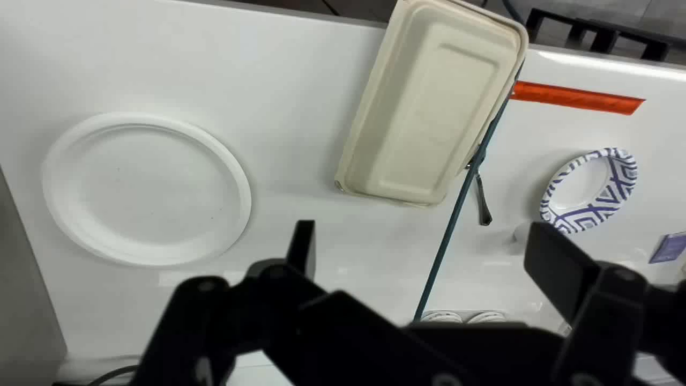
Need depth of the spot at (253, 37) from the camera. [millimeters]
403 millimeters or so.
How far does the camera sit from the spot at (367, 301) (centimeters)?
That's 67.4 centimeters.
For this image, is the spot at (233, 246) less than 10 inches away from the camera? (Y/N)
N
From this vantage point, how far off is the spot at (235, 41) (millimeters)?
Its depth is about 402 millimeters.
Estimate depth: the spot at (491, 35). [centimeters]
About 38.4 centimeters.
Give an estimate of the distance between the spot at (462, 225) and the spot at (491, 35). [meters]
Somewhere around 0.311 meters.
